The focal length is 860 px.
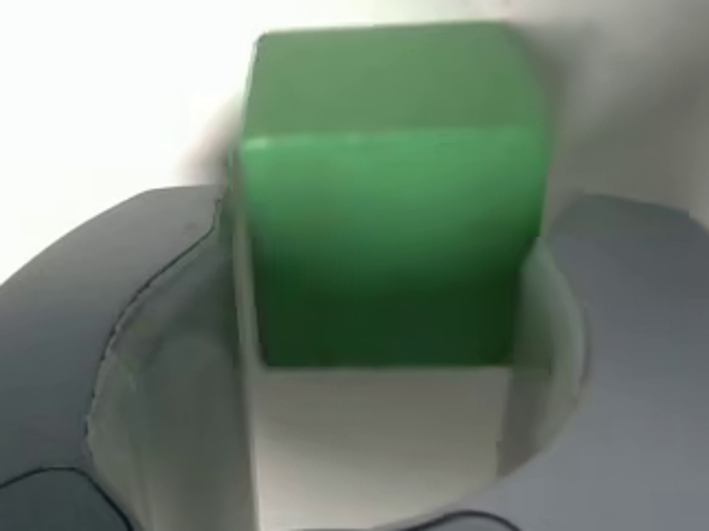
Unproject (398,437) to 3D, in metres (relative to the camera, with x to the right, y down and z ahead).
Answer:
(0.009, 0.039, 0.197)

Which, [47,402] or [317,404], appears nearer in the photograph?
[47,402]

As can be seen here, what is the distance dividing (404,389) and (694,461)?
12.0cm

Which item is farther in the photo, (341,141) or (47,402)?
(341,141)

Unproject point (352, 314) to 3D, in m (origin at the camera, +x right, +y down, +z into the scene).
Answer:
(-0.001, 0.007, 0.114)

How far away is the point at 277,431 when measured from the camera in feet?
0.640

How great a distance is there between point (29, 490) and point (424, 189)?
0.059 metres

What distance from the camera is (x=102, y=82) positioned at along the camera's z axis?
145mm

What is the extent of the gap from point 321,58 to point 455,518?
8.1 cm

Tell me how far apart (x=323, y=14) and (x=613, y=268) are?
70mm

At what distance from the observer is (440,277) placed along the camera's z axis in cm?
11.2

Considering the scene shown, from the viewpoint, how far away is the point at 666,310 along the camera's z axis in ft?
0.289

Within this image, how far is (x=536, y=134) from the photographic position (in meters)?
0.104

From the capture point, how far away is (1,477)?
7.1cm

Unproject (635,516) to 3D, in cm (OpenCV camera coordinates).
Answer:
(2.0, 1.8, 6.5)

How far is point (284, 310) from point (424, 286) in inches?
0.73

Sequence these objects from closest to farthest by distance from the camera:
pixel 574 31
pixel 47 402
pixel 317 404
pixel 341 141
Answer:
pixel 47 402
pixel 341 141
pixel 574 31
pixel 317 404

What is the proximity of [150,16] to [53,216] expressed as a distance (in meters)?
0.045

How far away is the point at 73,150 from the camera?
152 millimetres

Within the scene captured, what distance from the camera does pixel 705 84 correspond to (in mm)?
152

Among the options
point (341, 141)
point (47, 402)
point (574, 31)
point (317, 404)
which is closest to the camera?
point (47, 402)

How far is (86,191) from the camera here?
157 millimetres
